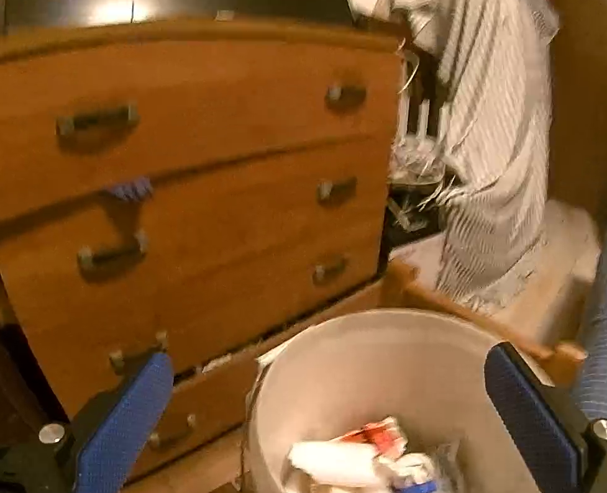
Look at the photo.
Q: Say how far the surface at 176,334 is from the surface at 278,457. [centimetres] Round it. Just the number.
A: 36
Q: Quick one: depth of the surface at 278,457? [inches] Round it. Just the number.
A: 12
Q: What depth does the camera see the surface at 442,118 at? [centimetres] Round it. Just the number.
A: 114
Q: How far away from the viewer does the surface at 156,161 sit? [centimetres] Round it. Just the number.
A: 48
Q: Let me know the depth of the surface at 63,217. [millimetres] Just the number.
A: 417
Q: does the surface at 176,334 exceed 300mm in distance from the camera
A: Yes.
